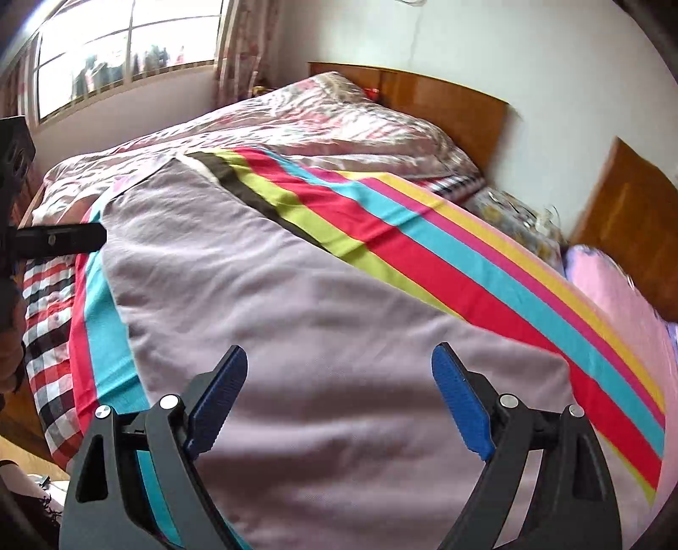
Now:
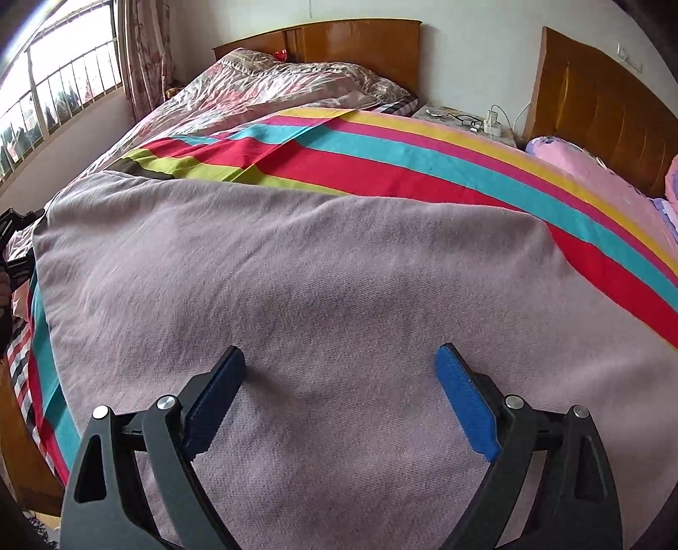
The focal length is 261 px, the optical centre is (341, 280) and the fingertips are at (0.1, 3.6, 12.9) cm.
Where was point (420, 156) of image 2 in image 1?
[494, 276]
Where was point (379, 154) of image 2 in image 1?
[463, 264]
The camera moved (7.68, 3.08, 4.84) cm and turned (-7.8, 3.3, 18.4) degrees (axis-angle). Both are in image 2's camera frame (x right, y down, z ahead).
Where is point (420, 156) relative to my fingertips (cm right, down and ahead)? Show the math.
Same point in image 1: (494, 276)
Lens distortion: too large to triangulate
Estimated depth ≈ 26.1 cm
Right of the camera ≈ 8.9 cm
Down from the camera ≈ -13.9 cm
From the fingertips = (right, down, depth) − fingertips = (8.9, -13.9, 26.1) − (0.1, 3.6, 12.9) = (8.8, -17.5, 13.2) cm
Would closing now pinch that exact spot? no
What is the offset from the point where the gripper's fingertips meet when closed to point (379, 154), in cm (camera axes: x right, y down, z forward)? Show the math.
Same point in image 1: (463, 264)
Lens distortion: too large to triangulate
Estimated depth ≈ 26.4 cm
Right of the camera ≈ 4.2 cm
Down from the camera ≈ -14.0 cm
From the fingertips = (right, down, depth) − fingertips = (4.2, -14.0, 26.4) − (0.1, 3.6, 12.9) = (4.1, -17.6, 13.5) cm
Would closing now pinch that exact spot? no
